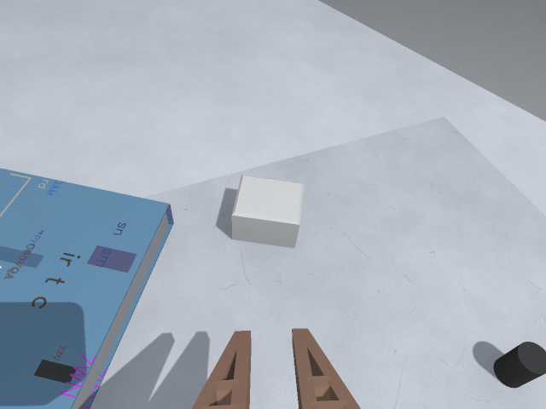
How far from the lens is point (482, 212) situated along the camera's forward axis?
9.75 inches

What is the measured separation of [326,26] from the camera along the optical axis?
1.232ft

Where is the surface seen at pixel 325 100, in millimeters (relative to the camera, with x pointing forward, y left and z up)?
(307, -40, 79)

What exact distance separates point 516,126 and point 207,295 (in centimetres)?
25.7

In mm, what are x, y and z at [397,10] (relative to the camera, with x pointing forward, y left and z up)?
(1741, -530, 829)

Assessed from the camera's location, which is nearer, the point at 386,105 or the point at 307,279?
the point at 307,279

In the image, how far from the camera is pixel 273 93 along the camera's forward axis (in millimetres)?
308

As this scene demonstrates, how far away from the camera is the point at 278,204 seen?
21.1 centimetres

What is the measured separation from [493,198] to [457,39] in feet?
5.34

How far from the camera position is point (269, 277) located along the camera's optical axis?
211 mm

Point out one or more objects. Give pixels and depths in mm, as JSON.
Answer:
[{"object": "cap", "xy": [520, 365], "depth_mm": 171}, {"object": "block", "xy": [267, 210], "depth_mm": 207}]

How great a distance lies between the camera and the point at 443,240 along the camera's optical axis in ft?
0.76

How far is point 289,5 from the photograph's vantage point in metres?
0.40

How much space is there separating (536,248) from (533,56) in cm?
170.4

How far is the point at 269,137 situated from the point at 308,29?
15.1cm

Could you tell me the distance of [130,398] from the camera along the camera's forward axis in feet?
0.56

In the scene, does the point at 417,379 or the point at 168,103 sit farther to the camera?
the point at 168,103

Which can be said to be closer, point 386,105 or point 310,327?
point 310,327
